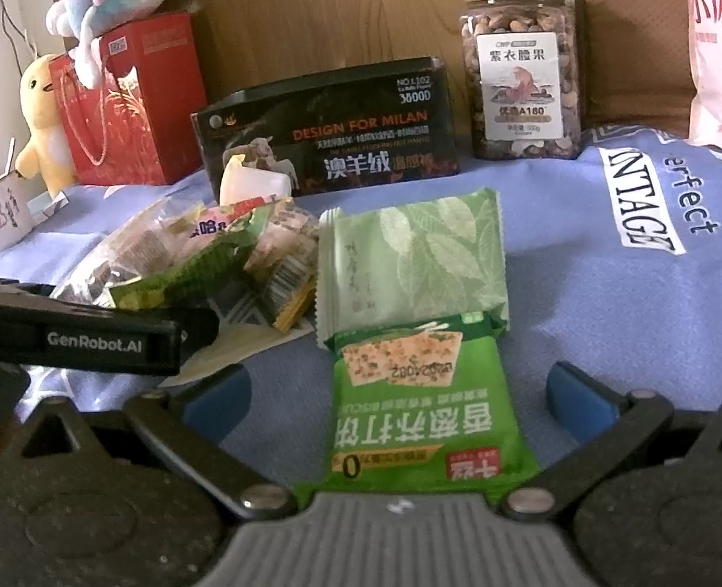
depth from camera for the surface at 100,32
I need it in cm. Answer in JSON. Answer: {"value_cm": 37.4}
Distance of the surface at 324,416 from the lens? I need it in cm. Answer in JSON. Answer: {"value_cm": 15.8}
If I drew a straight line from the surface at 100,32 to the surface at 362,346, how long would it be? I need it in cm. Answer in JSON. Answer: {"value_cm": 47.3}
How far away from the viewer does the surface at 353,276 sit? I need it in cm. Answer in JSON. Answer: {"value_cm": 18.9}
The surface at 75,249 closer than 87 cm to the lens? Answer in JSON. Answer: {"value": true}
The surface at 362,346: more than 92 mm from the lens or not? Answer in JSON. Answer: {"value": true}
